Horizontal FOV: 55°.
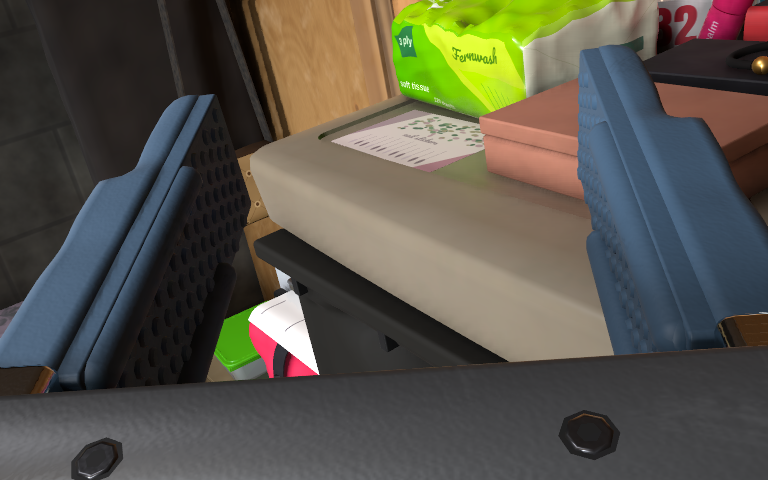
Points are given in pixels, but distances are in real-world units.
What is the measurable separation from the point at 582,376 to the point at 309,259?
13.44 inches

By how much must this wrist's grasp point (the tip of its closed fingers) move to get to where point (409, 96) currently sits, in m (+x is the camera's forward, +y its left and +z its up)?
(0.332, -0.013, 0.072)

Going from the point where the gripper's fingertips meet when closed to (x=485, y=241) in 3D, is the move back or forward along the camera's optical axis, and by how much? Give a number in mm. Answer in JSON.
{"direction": "forward", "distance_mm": 133}

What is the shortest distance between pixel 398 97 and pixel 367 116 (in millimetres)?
38

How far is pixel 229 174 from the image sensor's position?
149mm

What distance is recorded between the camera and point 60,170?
1591mm

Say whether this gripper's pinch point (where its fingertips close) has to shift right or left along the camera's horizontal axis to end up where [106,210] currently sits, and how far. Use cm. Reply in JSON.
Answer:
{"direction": "left", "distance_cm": 4.8}

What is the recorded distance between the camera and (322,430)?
6.5cm

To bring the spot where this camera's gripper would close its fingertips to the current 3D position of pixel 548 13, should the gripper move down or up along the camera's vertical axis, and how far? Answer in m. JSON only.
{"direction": "up", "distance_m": 0.094}

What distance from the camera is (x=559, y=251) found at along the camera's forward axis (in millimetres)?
268

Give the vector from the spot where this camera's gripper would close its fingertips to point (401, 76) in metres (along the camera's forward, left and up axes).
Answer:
(0.329, -0.008, 0.085)

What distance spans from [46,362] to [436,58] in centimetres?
37.5

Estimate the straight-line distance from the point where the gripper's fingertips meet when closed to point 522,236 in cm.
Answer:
14.2

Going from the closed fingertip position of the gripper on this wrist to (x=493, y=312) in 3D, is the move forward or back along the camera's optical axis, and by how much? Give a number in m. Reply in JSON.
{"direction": "forward", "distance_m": 0.123}

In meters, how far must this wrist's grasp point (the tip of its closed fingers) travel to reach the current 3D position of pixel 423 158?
0.238

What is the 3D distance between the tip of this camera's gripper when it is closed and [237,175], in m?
0.036

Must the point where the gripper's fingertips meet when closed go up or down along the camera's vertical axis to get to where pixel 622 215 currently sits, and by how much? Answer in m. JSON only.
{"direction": "down", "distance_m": 0.019}

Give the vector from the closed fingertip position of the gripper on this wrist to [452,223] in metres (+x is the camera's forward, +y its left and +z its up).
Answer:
(0.153, -0.025, -0.015)

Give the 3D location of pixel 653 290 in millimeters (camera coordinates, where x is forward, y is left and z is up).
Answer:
(87, -32, -6)

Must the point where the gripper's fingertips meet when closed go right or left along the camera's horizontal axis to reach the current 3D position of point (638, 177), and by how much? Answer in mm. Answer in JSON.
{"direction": "right", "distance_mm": 32}
